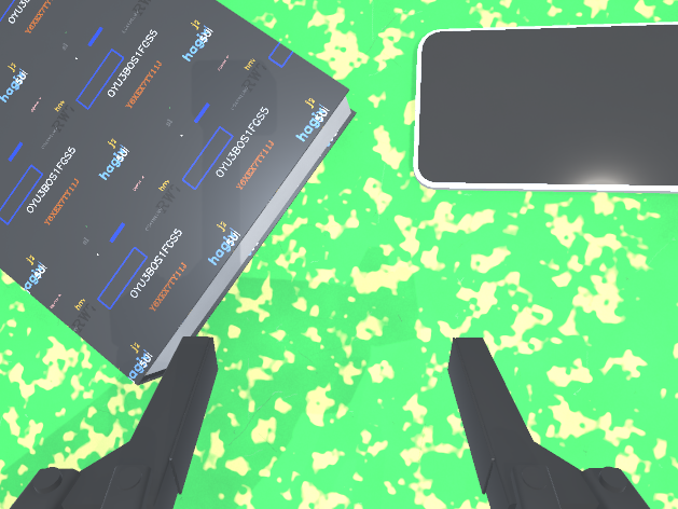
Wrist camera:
Prompt: I'd like the distance from the camera to the point at column 122, row 147. (in millimeters) Leave out the unit.
Response: 218

Prompt: Would the phone at column 552, row 108 be more than 500 mm from the camera in this shot? Answer yes or no.
Response: no

Prompt: What's the distance to the book at column 146, row 160 from the camera position? (in millimeters) Leave out the unit.
Response: 216

Prompt: Let me know the depth of the point at column 547, row 31. (in millimeters) Leave out the unit.
Response: 214

